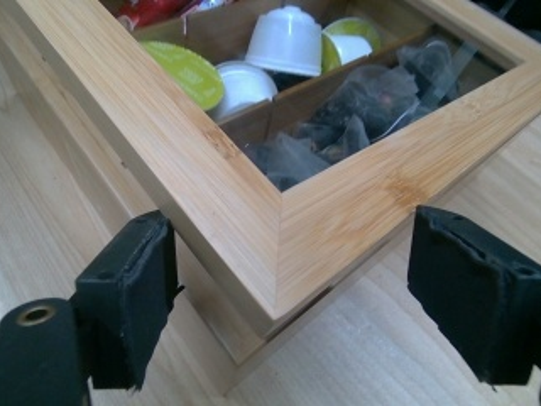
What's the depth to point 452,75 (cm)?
Somewhere near 21.3 centimetres.
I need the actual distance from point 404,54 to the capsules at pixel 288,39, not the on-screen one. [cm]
That's roughly 6.4 centimetres.
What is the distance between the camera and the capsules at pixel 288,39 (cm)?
It's about 20.4 centimetres away.
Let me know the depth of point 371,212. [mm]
Looks like 91 millimetres.
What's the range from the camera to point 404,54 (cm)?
Estimated at 20.2 centimetres.
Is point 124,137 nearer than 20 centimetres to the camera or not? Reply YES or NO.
YES.
